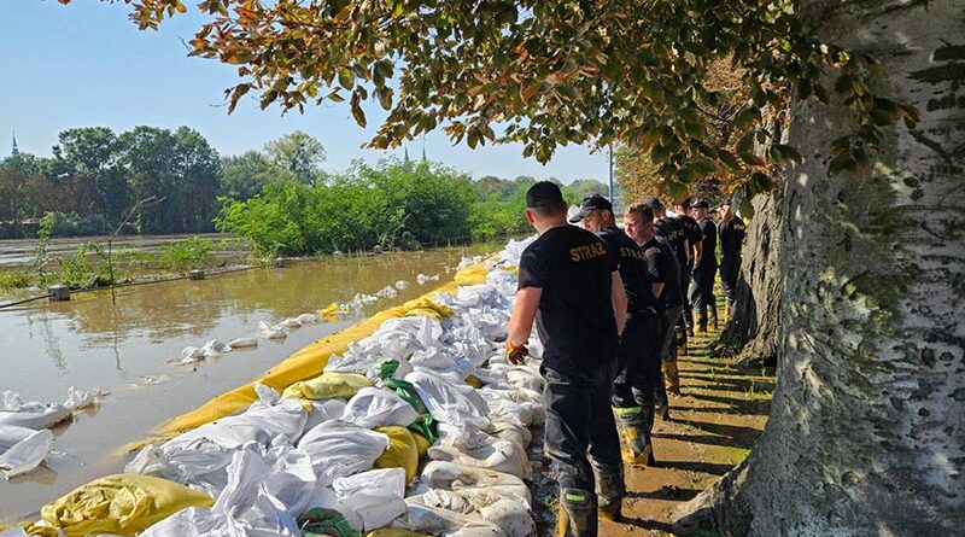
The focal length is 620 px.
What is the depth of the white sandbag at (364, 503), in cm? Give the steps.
Edges: (331, 485), (405, 485)
Actual size ≈ 27.4 cm
Size in the image = 405 − 331 = 74 px
Distance from the camera = focal length × actual size / size in the image = 620 × 27.4 / 74 = 229.6 cm
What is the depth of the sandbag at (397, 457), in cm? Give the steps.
Edges: (406, 428), (406, 481)
Actual size ≈ 24.4 cm
Size in the image = 481 − 428 = 53 px
Distance from the camera = focal length × actual size / size in the image = 620 × 24.4 / 53 = 285.4 cm
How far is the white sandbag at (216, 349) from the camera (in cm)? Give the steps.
Edges: (203, 355), (228, 344)
Actual size ≈ 29.5 cm
Size in the image = √((228 − 203)² + (355 − 344)²) = 27 px
Distance from the camera = focal length × actual size / size in the image = 620 × 29.5 / 27 = 677.4 cm
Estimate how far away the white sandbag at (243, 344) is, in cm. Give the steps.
Edges: (227, 344), (258, 341)
Actual size ≈ 34.8 cm
Size in the image = √((258 − 227)² + (344 − 341)²) = 31 px
Distance from the camera = focal length × actual size / size in the image = 620 × 34.8 / 31 = 696.0 cm
